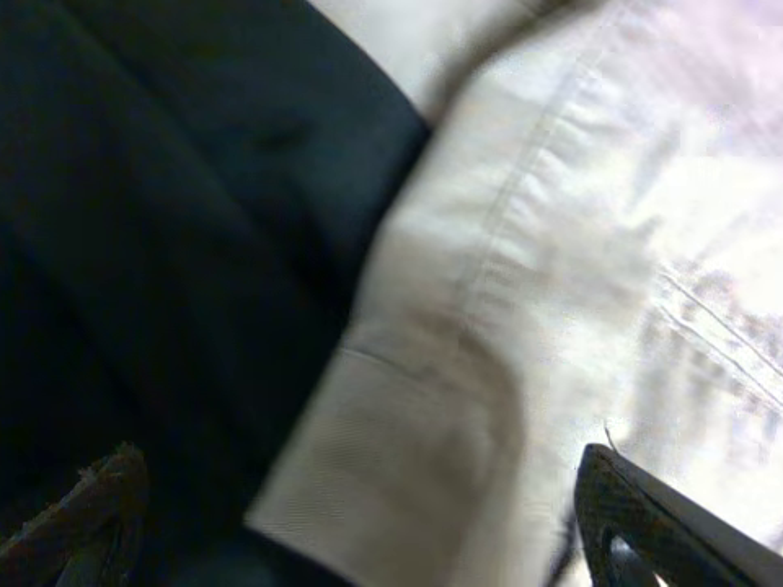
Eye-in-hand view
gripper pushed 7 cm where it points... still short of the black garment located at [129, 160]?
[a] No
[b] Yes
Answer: [a] No
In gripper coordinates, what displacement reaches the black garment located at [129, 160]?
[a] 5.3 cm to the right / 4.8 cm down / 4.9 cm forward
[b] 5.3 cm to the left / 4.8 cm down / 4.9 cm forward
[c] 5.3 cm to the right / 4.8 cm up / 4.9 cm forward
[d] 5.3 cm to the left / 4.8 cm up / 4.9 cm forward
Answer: [d] 5.3 cm to the left / 4.8 cm up / 4.9 cm forward
